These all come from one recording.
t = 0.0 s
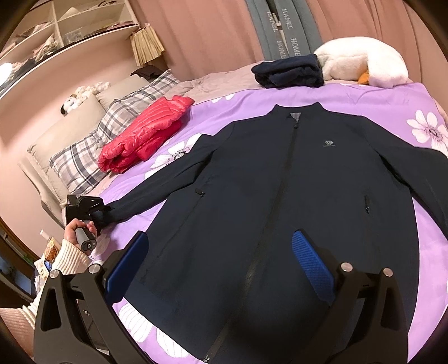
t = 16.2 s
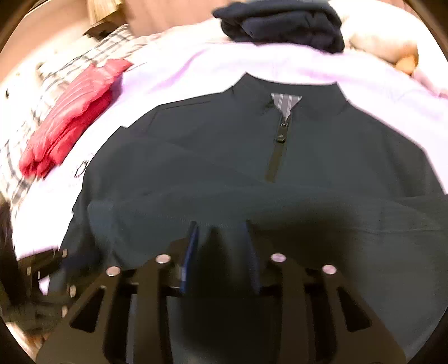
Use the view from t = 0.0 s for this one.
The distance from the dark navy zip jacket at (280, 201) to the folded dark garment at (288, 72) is 20.8 inches.
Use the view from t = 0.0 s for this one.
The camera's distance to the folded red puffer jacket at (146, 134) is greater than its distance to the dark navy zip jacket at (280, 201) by 15.6 inches.
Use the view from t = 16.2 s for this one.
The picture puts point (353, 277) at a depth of 3.5 inches.
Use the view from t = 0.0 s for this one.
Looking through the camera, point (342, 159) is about 11.3 inches away.
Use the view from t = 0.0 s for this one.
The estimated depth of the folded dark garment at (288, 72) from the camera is 20.5 inches.
